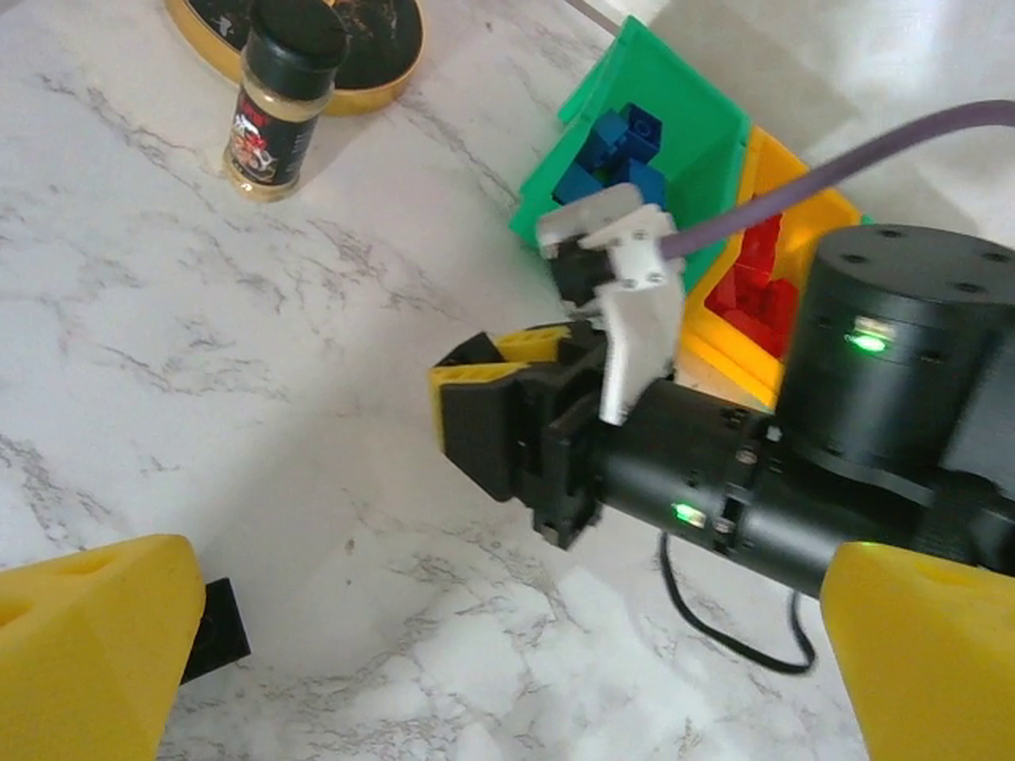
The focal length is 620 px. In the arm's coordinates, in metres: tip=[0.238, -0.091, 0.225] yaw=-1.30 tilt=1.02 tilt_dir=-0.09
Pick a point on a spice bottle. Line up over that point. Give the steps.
Spice bottle: pixel (294, 51)
Spot straight below the gripper: (265, 612)
Offset right in the image ~ -0.040 m, after correcting for the viewing angle (in raw pixels, the point is right of the landing spot)
Offset up in the image ~ 0.209 m
Image right, in the arm's axes = (cos(yaw), sin(yaw)) = (cos(-1.30), sin(-1.30)) = (0.267, -0.964)
Image up, in the arm's axes = (-sin(yaw), cos(yaw)) = (0.964, 0.267)
Move = offset right * image right + offset up * image up = -0.040 * (0.267, -0.964) + 0.209 * (0.964, 0.267) = (0.191, 0.094) m
Goal = tip + move = (0.238, -0.091) + (0.191, 0.094) = (0.429, 0.003) m
Distance to move = sqrt(0.191**2 + 0.094**2) = 0.213 m
Lined up already (within 0.02 m)? 0.213 >= 0.02, so no
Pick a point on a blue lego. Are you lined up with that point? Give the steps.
Blue lego: pixel (654, 189)
Spot straight below the gripper: (265, 612)
Offset right in the image ~ 0.213 m
Offset up in the image ~ 0.292 m
Image right, in the arm's axes = (cos(yaw), sin(yaw)) = (cos(-1.30), sin(-1.30)) = (0.267, -0.964)
Image up, in the arm's axes = (-sin(yaw), cos(yaw)) = (0.964, 0.267)
Move = offset right * image right + offset up * image up = 0.213 * (0.267, -0.964) + 0.292 * (0.964, 0.267) = (0.338, -0.127) m
Goal = tip + move = (0.238, -0.091) + (0.338, -0.127) = (0.576, -0.218) m
Distance to move = sqrt(0.338**2 + (-0.127)**2) = 0.361 m
Lined up (within 0.02 m)? 0.361 >= 0.02, so no
